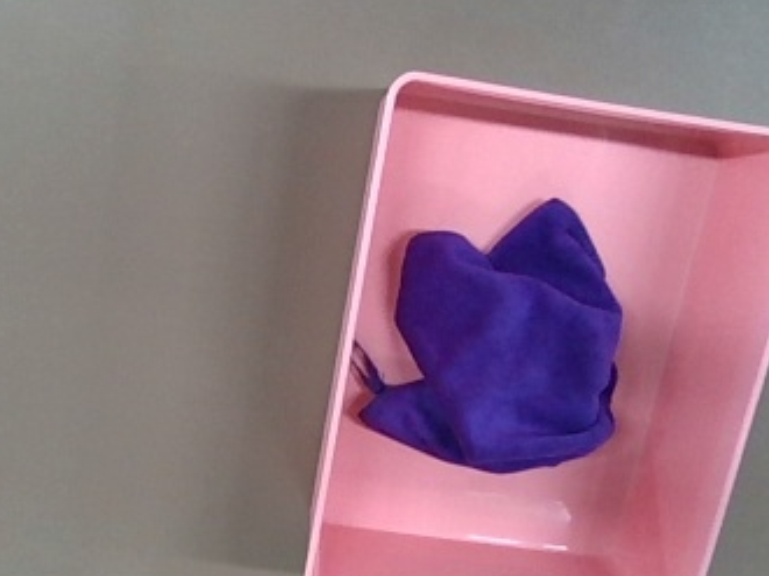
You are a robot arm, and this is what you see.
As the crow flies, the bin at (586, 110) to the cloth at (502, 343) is 15 centimetres.
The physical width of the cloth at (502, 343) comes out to 14 centimetres.
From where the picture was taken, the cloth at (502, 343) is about 56 centimetres away.
